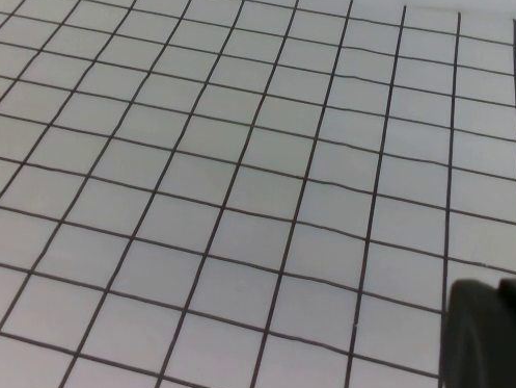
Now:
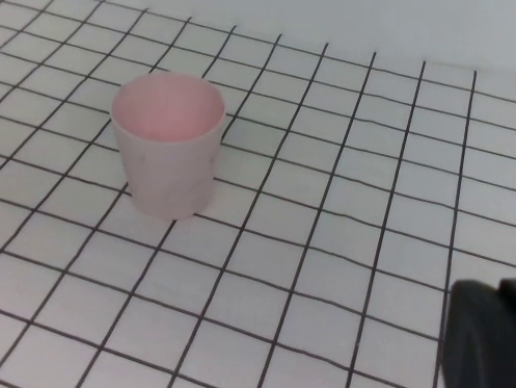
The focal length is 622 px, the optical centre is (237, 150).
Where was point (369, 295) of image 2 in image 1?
[364, 270]
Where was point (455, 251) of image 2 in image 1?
[452, 212]
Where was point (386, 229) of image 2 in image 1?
[378, 195]
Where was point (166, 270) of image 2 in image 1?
[143, 261]
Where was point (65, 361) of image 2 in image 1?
[40, 372]
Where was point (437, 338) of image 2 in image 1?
[440, 311]
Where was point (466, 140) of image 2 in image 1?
[455, 90]
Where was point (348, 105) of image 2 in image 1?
[327, 61]
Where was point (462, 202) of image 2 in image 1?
[456, 158]
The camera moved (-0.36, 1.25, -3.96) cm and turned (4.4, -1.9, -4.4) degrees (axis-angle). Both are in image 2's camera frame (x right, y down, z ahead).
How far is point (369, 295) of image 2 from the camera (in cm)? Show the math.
Same point in image 1: (364, 270)
Lens distortion: small
Without the rotation = (364, 270) rotated by (-4.4, 1.9, 4.4) degrees = (376, 332)
Parallax in y = 332 - 295 = 37 px
Pixels from centre = 332 - 150 = 182 px
Depth = (focal length * move down - pixels from centre * move ahead) / parallax = (622 * 1.25 - 182 * (-3.96)) / 37 = (777.5 - (-720.72)) / 37 = 1498.22 / 37 = 40.5 cm
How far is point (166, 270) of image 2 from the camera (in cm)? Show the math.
Same point in image 1: (143, 261)
Lens distortion: small
Without the rotation = (143, 261) rotated by (-4.4, 1.9, 4.4) degrees = (152, 303)
Parallax in y = 303 - 270 = 33 px
Pixels from centre = 303 - 150 = 153 px
Depth = (focal length * move down - pixels from centre * move ahead) / parallax = (622 * 1.25 - 153 * (-3.96)) / 33 = (777.5 - (-605.88)) / 33 = 1383.38 / 33 = 41.9 cm
